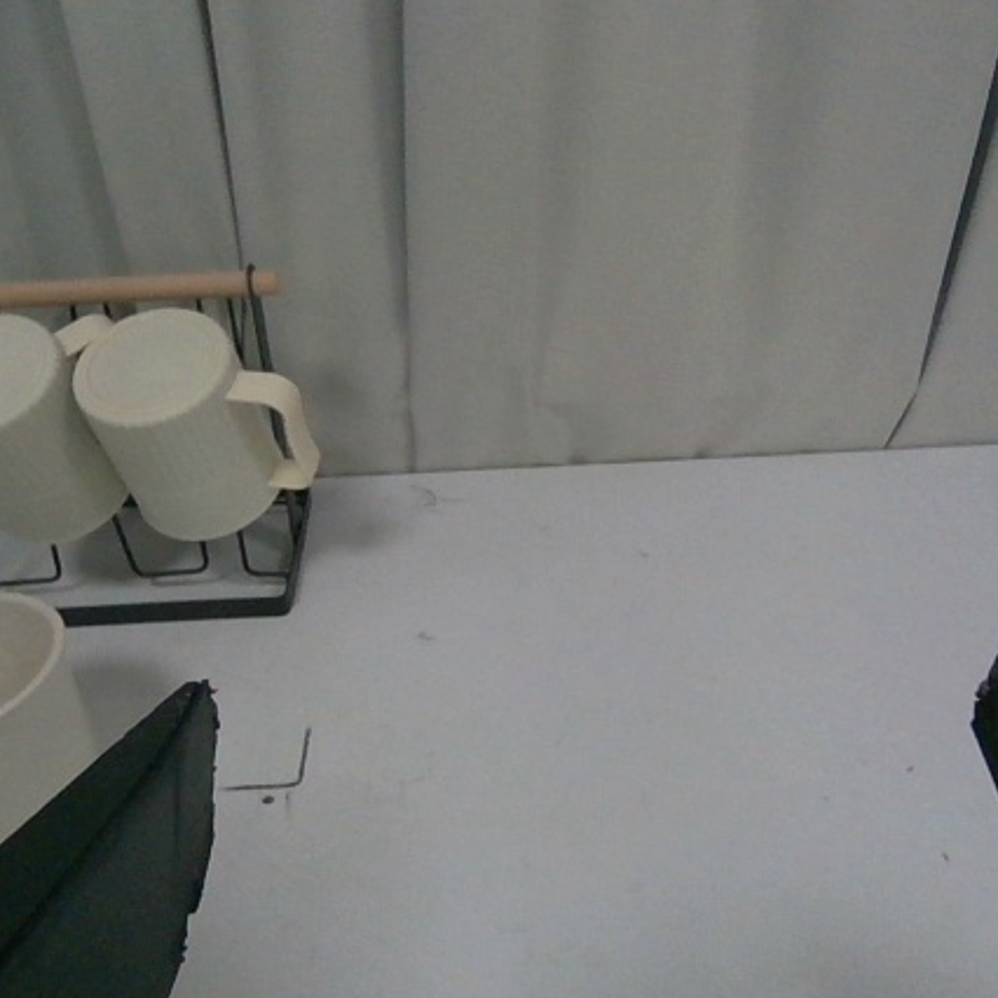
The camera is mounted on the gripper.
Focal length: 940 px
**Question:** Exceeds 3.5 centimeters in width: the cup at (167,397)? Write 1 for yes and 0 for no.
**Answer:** 1

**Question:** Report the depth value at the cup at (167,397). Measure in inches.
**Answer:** Its depth is about 16.6 inches.

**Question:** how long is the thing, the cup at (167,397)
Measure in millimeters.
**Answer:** Roughly 117 millimeters at its longest.

